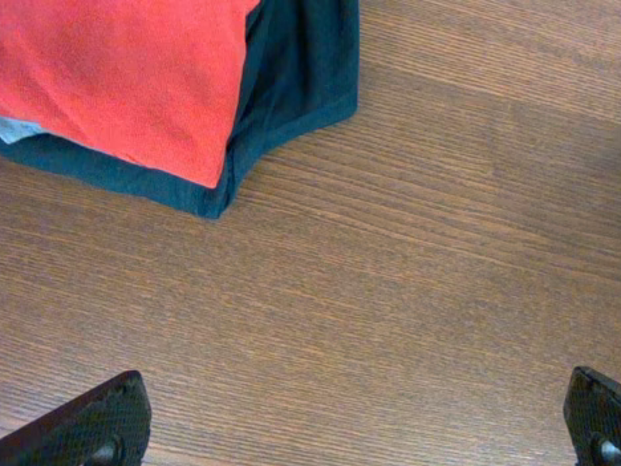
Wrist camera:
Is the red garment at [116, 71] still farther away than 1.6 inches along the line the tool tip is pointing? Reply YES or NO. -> YES.
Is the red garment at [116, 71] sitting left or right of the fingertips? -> Left.
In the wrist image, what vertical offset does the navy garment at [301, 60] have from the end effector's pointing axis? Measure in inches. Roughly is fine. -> Up: 2 inches.
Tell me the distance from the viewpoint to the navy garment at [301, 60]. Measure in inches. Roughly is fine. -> 10 inches.
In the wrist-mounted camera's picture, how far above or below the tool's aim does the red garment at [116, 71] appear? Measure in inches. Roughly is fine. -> Up: 2 inches.
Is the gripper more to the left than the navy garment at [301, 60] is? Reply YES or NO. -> NO.
